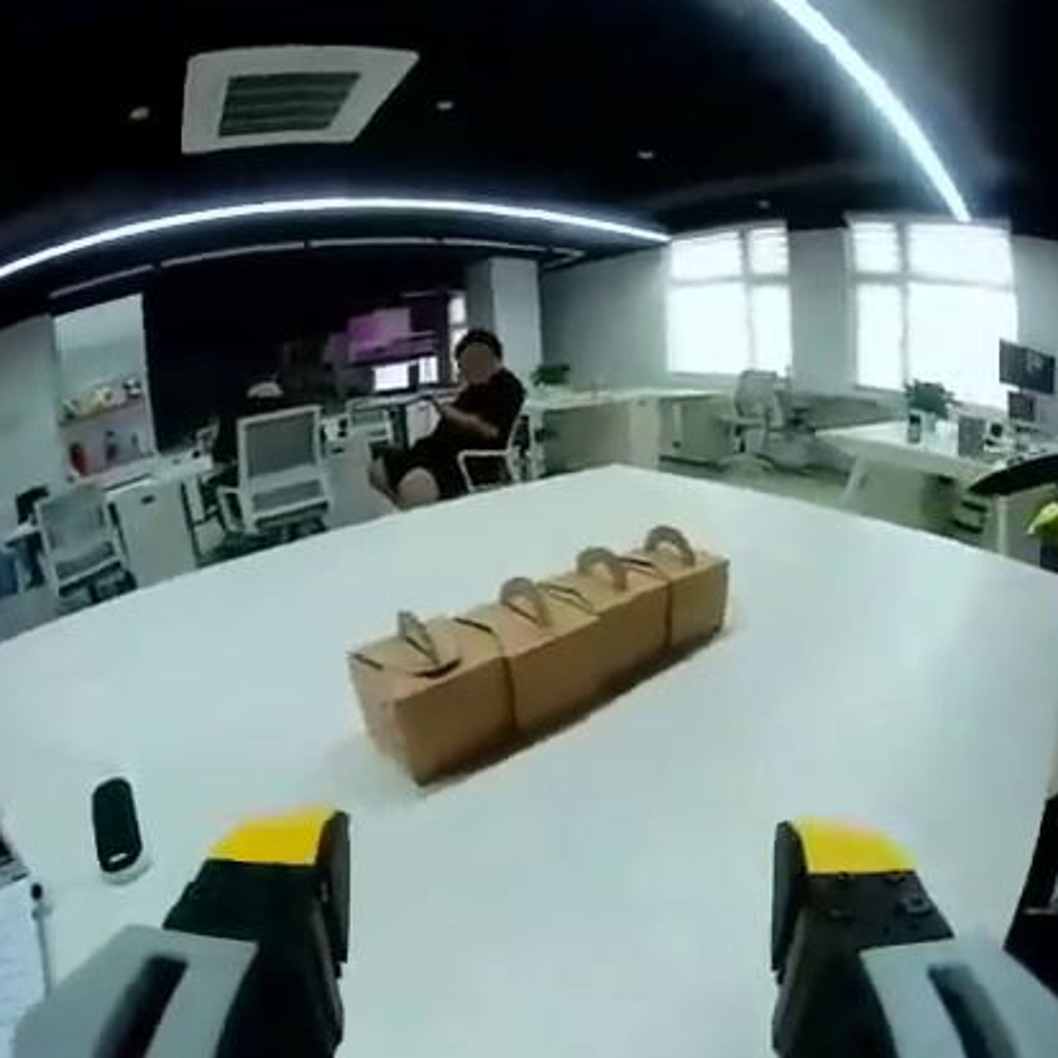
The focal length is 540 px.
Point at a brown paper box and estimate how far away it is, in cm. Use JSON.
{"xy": [550, 637], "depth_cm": 43.4}
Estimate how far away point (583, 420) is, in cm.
448.4
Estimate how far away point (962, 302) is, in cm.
301.8
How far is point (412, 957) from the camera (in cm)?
24.8
